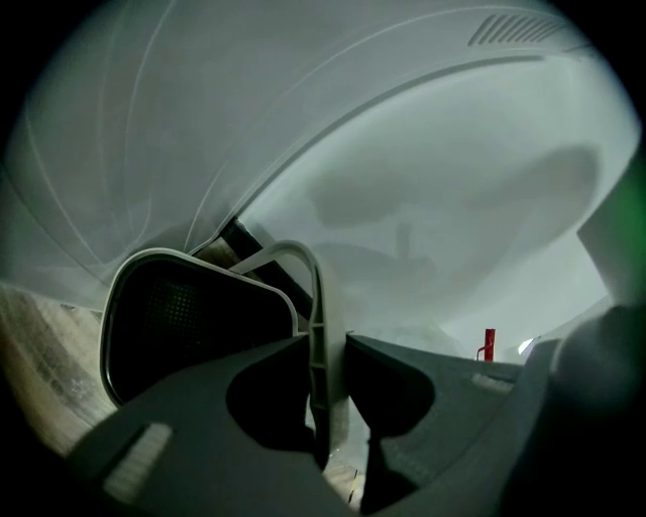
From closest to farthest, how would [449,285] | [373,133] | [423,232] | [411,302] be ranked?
[373,133] → [423,232] → [449,285] → [411,302]

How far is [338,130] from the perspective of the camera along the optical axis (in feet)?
0.544

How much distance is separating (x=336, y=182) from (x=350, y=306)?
1.006 ft

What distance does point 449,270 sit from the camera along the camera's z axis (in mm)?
250

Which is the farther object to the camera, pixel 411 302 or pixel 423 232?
pixel 411 302

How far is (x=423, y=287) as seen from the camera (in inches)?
11.53

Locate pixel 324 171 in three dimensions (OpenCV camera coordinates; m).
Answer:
(0.000, -0.129, 0.206)

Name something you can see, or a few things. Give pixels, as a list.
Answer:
- handle (320, 323)

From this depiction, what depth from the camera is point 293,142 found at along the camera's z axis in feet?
0.569

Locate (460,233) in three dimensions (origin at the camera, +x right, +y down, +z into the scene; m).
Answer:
(0.229, -0.042, 0.203)

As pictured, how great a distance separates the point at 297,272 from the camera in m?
0.362

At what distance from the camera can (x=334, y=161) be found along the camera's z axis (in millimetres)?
194

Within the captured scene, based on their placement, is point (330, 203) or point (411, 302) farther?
point (411, 302)

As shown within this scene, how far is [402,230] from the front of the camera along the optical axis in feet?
0.766

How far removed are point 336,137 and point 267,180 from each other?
0.127m

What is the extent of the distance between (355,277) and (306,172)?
0.744 ft

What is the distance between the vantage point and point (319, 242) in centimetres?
29.2

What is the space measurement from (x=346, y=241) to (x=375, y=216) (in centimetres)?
7.1
